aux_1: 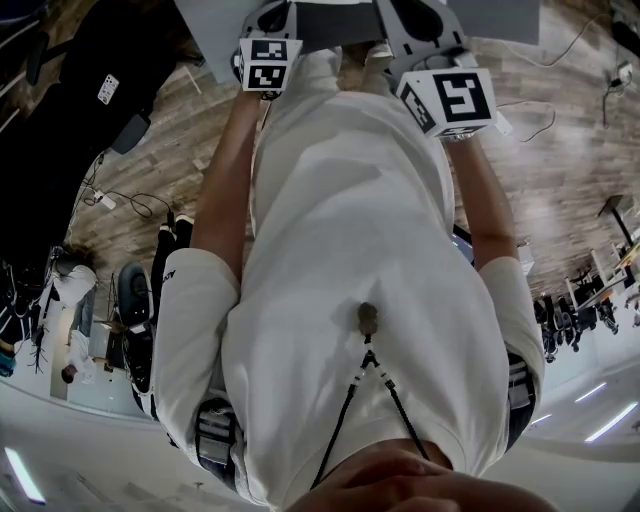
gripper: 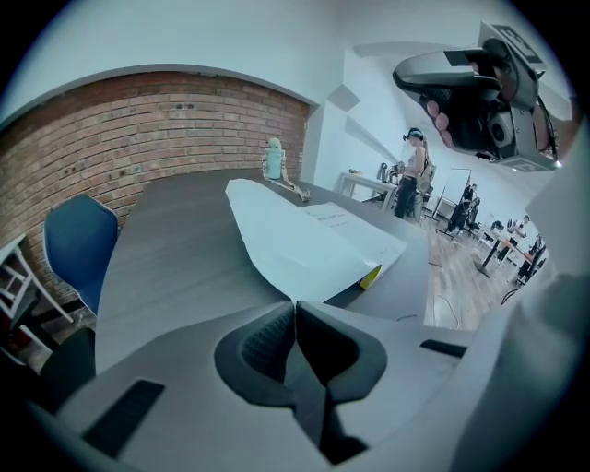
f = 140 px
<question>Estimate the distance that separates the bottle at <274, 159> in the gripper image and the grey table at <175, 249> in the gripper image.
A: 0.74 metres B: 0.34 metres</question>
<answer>A</answer>
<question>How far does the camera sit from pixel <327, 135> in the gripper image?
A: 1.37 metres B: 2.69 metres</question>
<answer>A</answer>
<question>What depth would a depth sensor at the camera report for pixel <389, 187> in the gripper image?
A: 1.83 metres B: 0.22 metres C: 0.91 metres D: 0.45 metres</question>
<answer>A</answer>
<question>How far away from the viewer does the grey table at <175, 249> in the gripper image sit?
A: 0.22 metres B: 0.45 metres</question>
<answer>A</answer>
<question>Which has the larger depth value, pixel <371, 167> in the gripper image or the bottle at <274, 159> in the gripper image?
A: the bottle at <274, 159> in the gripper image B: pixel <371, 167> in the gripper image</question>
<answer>B</answer>
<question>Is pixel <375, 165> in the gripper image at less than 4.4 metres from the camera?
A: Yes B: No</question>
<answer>A</answer>
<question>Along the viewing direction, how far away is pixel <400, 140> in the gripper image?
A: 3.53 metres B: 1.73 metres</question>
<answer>A</answer>
